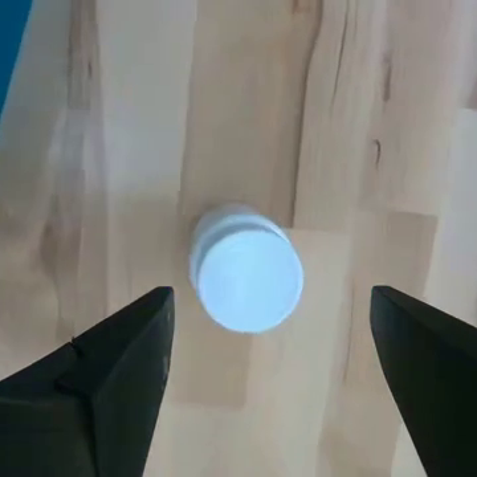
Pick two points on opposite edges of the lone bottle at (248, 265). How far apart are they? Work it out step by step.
Actual span ≈ 3.5 cm
Opposite edges: (195, 289), (292, 246)
Apparent span = √((292 - 195)² + (289 - 246)²) = 106 px
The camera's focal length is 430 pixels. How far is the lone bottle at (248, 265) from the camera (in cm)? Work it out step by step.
Depth = focal length · actual span / apparent span = 430 · 3.5 / 106 = 14.2 cm
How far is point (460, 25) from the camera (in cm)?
20.6
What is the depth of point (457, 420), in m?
0.07
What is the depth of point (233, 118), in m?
0.20
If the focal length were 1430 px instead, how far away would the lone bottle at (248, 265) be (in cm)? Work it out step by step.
Depth = focal length · actual span / apparent span = 1430 · 3.5 / 106 = 47.2 cm
